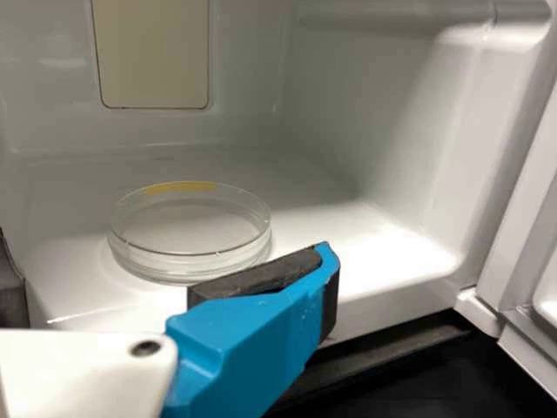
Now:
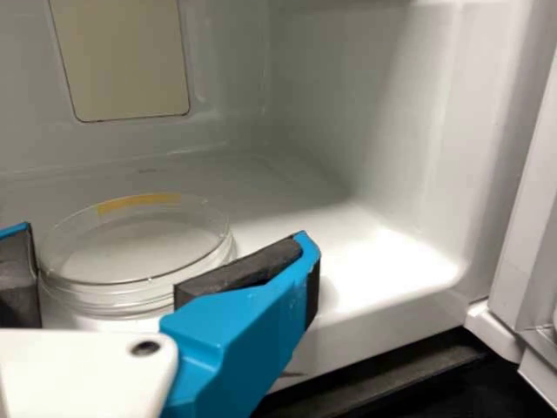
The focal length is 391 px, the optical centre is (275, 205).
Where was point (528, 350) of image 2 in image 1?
[508, 326]
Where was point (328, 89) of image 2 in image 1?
[344, 99]
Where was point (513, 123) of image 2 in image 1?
[513, 146]
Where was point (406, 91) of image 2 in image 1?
[422, 110]
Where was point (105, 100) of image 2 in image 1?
[131, 89]
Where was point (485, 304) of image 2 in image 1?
[473, 290]
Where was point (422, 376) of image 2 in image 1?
[420, 346]
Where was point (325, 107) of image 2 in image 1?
[338, 115]
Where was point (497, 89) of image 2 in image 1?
[503, 119]
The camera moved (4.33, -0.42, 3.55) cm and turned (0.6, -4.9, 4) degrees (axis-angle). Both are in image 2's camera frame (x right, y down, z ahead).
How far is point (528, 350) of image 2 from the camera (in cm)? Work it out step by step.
Same point in image 1: (508, 326)
Lens distortion: small
Without the rotation = (508, 326) rotated by (-0.6, 4.9, -4) degrees = (565, 319)
Shift in x = 565 - 528 = 37 px
Pixels from centre = 565 - 275 = 290 px
Depth = (focal length * move right - pixels from centre * move ahead) / shift = (391 * 4.33 - 290 * 3.55) / 37 = (1693.03 - 1029.5) / 37 = 663.53 / 37 = 17.9 cm
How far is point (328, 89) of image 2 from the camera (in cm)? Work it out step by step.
Same point in image 1: (344, 99)
Lens distortion: small
Without the rotation = (344, 99) rotated by (-0.6, 4.9, -4) degrees = (371, 96)
Shift in x = 371 - 328 = 43 px
Pixels from centre = 371 - 275 = 96 px
Depth = (focal length * move right - pixels from centre * move ahead) / shift = (391 * 4.33 - 96 * 3.55) / 43 = (1693.03 - 340.8) / 43 = 1352.23 / 43 = 31.4 cm
